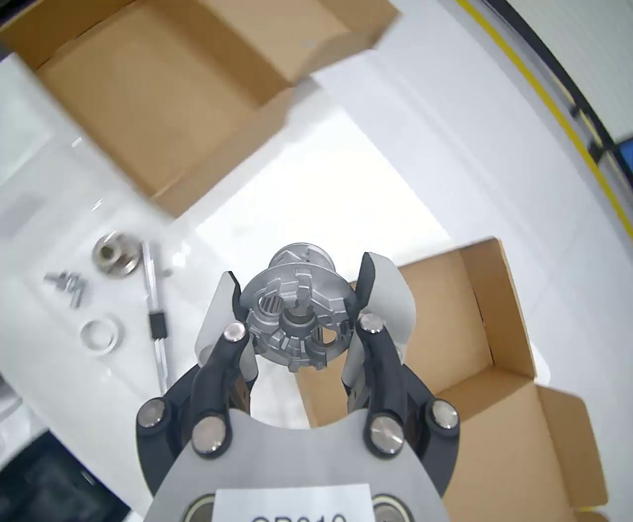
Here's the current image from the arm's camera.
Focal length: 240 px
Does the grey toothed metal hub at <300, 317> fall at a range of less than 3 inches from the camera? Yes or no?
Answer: No
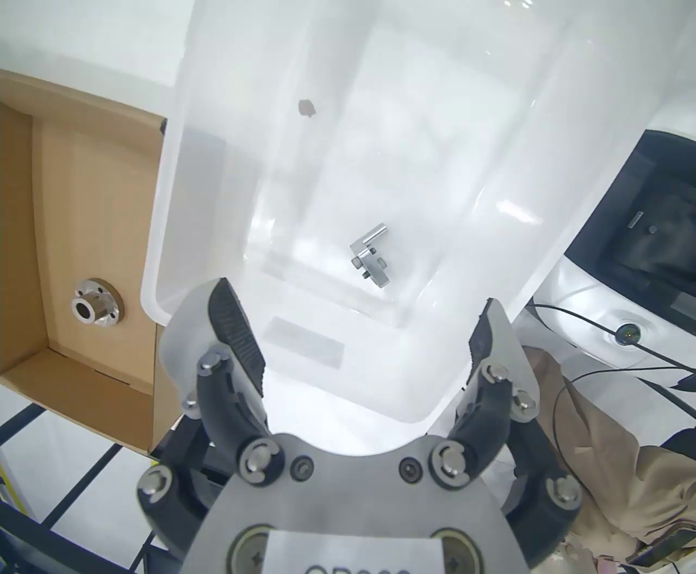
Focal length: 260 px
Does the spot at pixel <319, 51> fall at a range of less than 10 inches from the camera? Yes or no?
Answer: Yes
